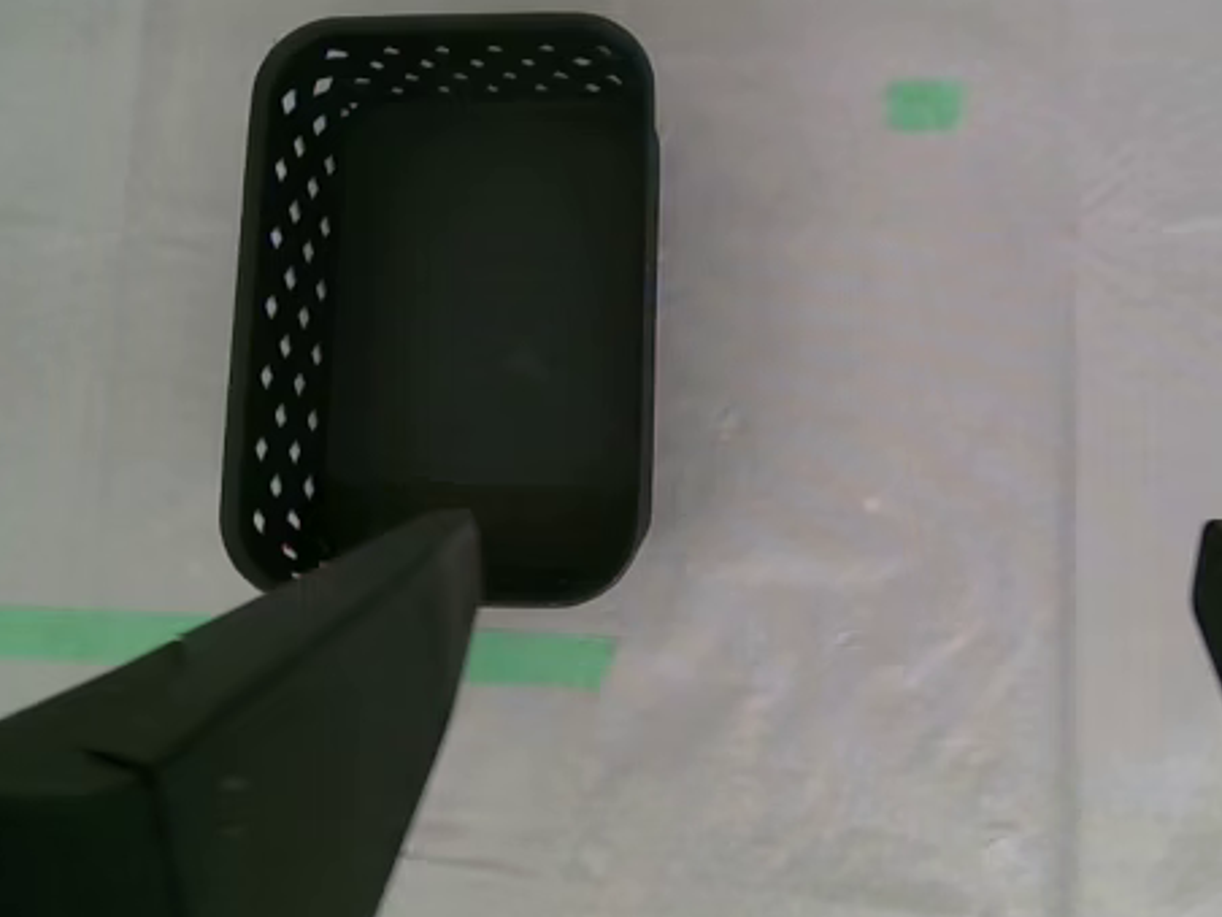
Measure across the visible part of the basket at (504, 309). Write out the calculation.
True size: about 14.0 cm
Edges: (235, 303), (651, 313)
Size in pixels = sqrt((651 - 235)^2 + (313 - 303)^2) = 416 px
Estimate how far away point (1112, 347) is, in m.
0.378
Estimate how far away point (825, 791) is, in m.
0.365
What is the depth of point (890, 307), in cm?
38.6
